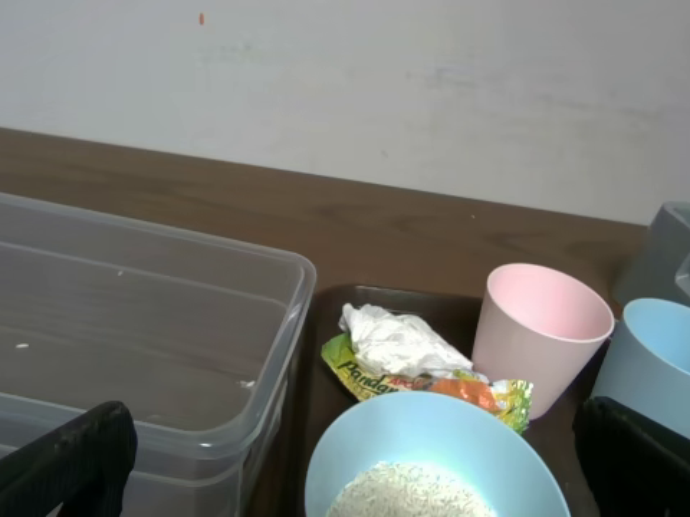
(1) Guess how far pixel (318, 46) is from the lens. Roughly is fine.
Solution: ~0.54 meters
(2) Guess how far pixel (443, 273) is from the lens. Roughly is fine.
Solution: ~0.45 meters
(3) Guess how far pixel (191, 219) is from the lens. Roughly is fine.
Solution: ~0.48 meters
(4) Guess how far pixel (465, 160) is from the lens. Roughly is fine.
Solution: ~0.59 meters
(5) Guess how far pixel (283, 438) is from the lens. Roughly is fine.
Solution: ~0.27 meters
